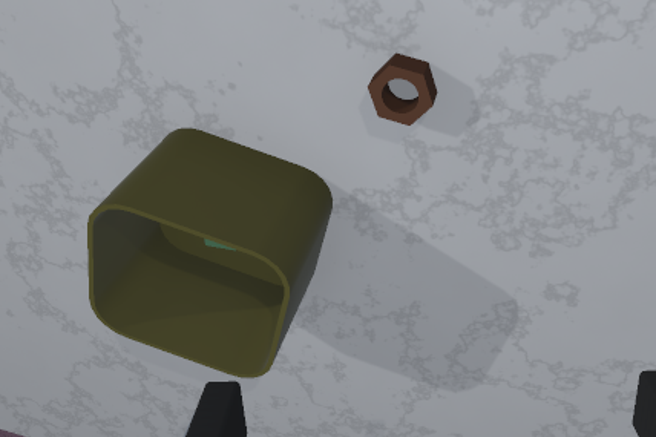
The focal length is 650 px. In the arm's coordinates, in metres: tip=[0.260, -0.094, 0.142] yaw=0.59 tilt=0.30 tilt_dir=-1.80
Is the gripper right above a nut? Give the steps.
Nut: at (394, 103)
Going straight down, the gripper lands at: (501, 56)
Offset right in the picture ~ -0.057 m
Offset up in the picture ~ -0.028 m
Picture right, in the arm's axes = (cos(yaw), sin(yaw)) = (cos(0.59), sin(0.59)) = (0.831, 0.556)
Picture up, in the arm's axes = (-sin(yaw), cos(yaw)) = (-0.556, 0.831)
Move = offset right * picture right + offset up * picture up = -0.057 * (0.831, 0.556) + (-0.028) * (-0.556, 0.831) = (-0.032, -0.055) m
Goal = tip + move = (0.260, -0.094) + (-0.032, -0.055) = (0.228, -0.149) m
Distance to move = sqrt((-0.032)**2 + (-0.055)**2) = 0.064 m
Lined up (within 0.02 m)? 0.064 >= 0.02, so no
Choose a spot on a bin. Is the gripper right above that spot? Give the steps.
Bin: at (200, 281)
Going straight down, the gripper lands at: (501, 56)
Offset right in the picture ~ -0.197 m
Offset up in the picture ~ -0.170 m
Picture right, in the arm's axes = (cos(yaw), sin(yaw)) = (cos(0.59), sin(0.59)) = (0.831, 0.556)
Picture up, in the arm's axes = (-sin(yaw), cos(yaw)) = (-0.556, 0.831)
Move = offset right * picture right + offset up * picture up = -0.197 * (0.831, 0.556) + (-0.170) * (-0.556, 0.831) = (-0.069, -0.251) m
Goal = tip + move = (0.260, -0.094) + (-0.069, -0.251) = (0.191, -0.345) m
Distance to move = sqrt((-0.069)**2 + (-0.251)**2) = 0.260 m
Lined up (within 0.02 m)? 0.260 >= 0.02, so no
